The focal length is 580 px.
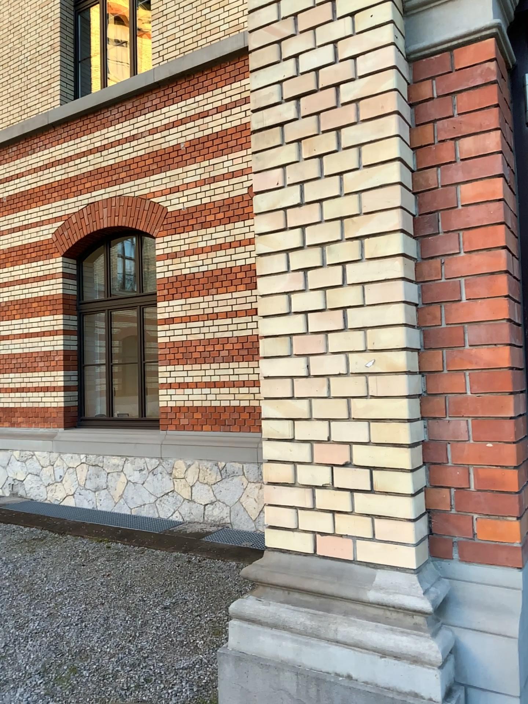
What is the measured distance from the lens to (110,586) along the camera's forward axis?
4.52 meters

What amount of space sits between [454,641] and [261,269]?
49.3 inches

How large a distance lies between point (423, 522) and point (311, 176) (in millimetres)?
1129

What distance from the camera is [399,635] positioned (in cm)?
159

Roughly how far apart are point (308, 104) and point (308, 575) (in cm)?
148

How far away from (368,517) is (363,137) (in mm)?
1144

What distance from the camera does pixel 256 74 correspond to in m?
2.01

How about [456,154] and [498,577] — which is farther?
[456,154]

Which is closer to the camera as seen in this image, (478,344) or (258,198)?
(478,344)

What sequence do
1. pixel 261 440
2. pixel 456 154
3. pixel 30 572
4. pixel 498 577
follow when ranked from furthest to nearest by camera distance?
1. pixel 30 572
2. pixel 261 440
3. pixel 456 154
4. pixel 498 577

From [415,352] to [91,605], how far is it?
3475mm

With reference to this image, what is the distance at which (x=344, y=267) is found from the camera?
1.80m

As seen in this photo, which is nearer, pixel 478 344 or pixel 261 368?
pixel 478 344

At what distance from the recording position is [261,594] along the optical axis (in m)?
1.87

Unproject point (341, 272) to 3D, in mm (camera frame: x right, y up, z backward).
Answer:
(242, 223, -1808)

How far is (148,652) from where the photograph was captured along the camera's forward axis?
11.5 ft

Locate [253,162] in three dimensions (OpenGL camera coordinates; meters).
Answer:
(-0.03, 0.63, -2.02)

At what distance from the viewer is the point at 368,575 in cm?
171

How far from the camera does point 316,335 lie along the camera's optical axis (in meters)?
1.85

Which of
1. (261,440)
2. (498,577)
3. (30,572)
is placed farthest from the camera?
(30,572)

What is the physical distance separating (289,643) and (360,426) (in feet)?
2.24

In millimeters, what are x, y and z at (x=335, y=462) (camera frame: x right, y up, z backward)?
(223, -362, -1794)

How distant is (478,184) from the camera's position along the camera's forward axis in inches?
67.8
